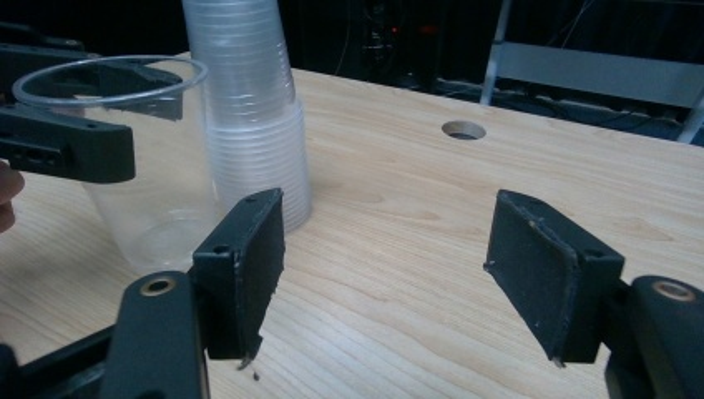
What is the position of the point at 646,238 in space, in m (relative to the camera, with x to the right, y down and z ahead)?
(0.225, 0.030, 0.273)

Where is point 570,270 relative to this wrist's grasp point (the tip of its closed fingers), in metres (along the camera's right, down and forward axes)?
(0.029, 0.006, -0.050)

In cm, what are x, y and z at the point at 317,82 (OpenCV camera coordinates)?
(-5.1, -17.7, 54.8)

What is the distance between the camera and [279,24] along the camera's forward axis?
0.712 ft

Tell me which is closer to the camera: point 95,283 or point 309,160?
point 95,283

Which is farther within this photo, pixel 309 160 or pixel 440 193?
pixel 309 160

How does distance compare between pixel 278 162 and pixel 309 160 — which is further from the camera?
pixel 309 160

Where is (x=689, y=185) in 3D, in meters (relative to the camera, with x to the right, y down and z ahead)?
(0.309, -0.012, 0.327)

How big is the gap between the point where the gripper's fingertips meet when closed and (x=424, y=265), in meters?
0.15

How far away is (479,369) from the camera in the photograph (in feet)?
0.64

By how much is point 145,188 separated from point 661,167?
1.451ft

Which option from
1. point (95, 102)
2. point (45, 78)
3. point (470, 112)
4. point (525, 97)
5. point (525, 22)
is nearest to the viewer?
point (95, 102)

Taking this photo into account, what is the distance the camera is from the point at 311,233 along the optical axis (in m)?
0.28

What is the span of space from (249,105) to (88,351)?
6.77 inches

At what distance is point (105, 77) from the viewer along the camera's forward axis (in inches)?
7.07

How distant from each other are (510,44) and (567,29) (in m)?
0.39

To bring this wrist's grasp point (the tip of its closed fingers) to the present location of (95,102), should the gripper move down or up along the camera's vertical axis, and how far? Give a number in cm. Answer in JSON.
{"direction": "up", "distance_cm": 4.3}

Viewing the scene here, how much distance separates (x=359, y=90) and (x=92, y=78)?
38.0 cm

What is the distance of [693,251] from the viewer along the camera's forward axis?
10.30 inches

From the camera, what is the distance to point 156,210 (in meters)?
0.17

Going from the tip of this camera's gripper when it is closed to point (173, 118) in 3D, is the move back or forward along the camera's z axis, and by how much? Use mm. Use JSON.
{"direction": "forward", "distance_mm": 45}

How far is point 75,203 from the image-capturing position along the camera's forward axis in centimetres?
31.1

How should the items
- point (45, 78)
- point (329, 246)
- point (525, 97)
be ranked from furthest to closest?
1. point (525, 97)
2. point (329, 246)
3. point (45, 78)

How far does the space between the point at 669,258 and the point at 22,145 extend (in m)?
0.37

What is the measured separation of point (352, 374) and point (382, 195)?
0.16m

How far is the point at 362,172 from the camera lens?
0.35 metres

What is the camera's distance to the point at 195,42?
206 mm
